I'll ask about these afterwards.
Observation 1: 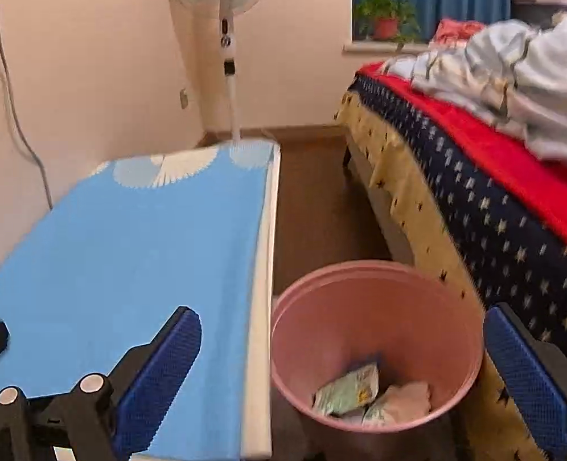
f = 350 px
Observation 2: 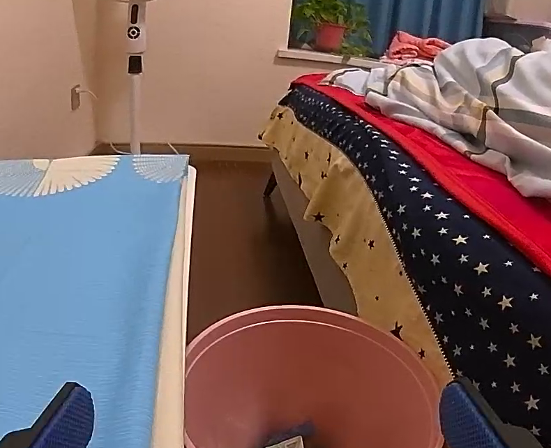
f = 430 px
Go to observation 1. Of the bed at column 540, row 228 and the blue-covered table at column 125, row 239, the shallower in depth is the bed.
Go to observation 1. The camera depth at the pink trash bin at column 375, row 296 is 47 centimetres.
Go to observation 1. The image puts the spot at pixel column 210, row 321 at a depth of 36 centimetres.
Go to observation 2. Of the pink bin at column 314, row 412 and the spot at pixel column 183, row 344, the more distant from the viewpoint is the pink bin at column 314, row 412.
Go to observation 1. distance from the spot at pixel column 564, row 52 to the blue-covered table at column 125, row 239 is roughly 71 centimetres
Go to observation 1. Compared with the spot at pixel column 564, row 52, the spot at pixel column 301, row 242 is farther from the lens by 75 centimetres.
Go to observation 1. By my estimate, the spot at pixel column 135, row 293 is 41 centimetres from the camera.
